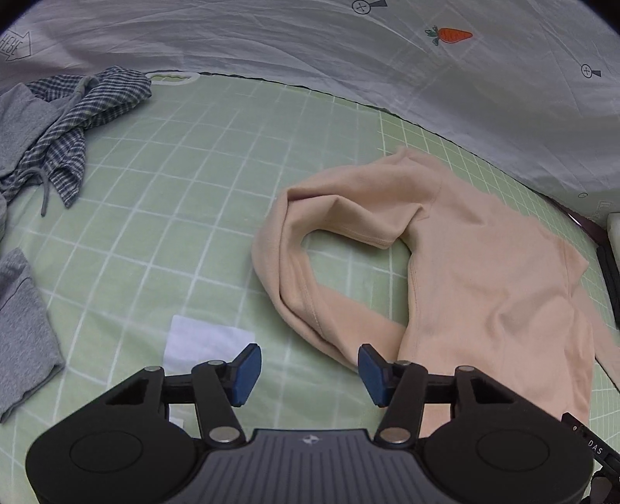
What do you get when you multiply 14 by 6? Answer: Eighty-four
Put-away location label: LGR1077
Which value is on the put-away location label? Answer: The put-away location label reads LGR1077.
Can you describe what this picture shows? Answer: A black two-fingered gripper hovers over a green surface with a white grid, where a beige long-sleeved garment is spread out near some grey and checked fabric.
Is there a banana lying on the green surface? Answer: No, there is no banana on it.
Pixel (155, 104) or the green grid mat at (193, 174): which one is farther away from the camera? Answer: Pixel (155, 104)
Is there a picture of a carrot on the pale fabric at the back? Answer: Yes, an orange one.
